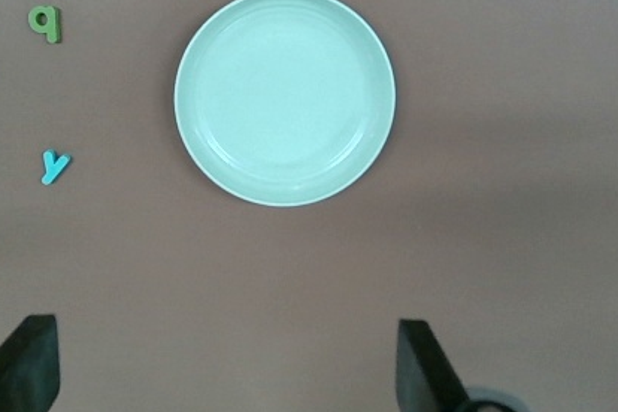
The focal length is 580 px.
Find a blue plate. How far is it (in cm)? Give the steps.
Position in the image: (285, 90)
Edge pixels: (175, 97), (394, 97)
Apparent size = 394 - 175 = 219 px
Real size ≈ 19.8 cm
Distance from the camera = focal length · real size / apparent size = 580 · 19.8 / 219 = 52.4 cm
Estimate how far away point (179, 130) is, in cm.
52.1
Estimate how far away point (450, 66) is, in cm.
54.4
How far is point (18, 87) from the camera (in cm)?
53.6
